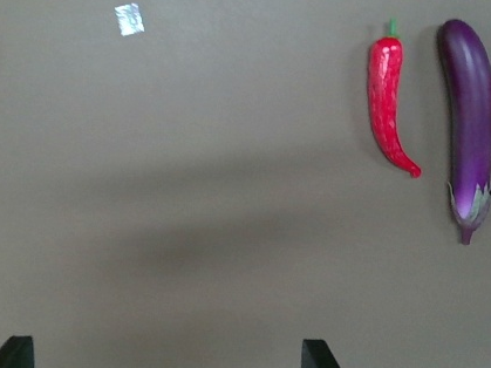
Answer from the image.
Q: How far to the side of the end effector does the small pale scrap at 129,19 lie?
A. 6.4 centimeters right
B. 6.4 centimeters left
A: B. 6.4 centimeters left
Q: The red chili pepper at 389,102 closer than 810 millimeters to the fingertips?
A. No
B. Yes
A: B. Yes
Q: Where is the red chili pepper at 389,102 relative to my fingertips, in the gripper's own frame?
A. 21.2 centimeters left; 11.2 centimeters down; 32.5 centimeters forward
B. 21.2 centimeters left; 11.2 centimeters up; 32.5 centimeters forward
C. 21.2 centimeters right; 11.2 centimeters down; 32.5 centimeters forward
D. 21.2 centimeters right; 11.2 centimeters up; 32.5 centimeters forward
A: D. 21.2 centimeters right; 11.2 centimeters up; 32.5 centimeters forward
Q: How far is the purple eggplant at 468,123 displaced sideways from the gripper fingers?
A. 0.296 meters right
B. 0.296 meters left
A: A. 0.296 meters right
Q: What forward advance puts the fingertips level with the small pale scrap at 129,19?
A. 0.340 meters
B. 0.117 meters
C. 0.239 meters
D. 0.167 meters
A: A. 0.340 meters
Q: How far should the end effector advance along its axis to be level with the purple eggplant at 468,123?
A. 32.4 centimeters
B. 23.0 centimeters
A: A. 32.4 centimeters
